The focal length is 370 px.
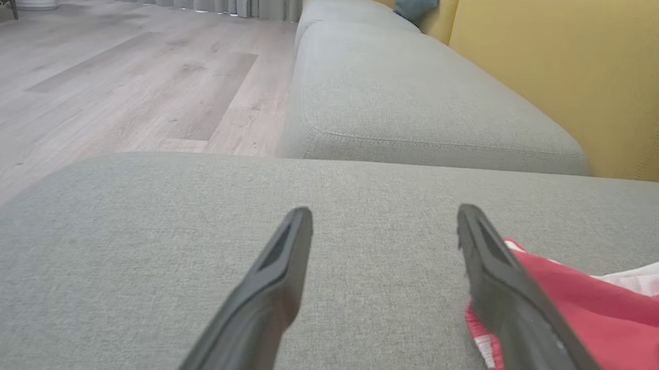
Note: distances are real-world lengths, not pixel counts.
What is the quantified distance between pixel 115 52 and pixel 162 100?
0.739 metres

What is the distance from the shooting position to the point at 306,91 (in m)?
0.741

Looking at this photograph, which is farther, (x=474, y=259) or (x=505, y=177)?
(x=505, y=177)

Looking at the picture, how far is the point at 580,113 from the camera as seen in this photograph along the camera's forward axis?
2.326 ft

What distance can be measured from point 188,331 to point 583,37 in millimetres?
892

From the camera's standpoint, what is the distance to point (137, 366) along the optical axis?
205 millimetres

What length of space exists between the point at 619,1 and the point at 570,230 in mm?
612

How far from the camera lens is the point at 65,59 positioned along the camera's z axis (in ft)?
6.101

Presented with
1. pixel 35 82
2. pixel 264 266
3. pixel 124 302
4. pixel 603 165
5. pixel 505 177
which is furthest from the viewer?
pixel 35 82

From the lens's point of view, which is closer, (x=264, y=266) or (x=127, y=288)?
(x=264, y=266)

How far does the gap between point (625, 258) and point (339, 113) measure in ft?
1.492

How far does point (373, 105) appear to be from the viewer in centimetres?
64.7

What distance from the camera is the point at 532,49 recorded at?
90.3cm

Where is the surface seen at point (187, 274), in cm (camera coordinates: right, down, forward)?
(-9.3, 6.0, 26.1)

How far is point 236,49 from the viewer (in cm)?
237.0

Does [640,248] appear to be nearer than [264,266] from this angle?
No

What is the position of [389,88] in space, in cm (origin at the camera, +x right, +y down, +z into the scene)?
(11.6, -18.7, 71.3)

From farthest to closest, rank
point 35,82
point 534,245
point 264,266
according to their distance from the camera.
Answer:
point 35,82 > point 534,245 > point 264,266

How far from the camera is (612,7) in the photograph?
25.57 inches

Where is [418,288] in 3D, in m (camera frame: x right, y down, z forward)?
(0.061, 0.072, 0.251)

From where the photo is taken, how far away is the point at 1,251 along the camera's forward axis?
0.933 ft

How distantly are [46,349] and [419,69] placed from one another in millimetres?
830

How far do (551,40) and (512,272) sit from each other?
3.203 ft
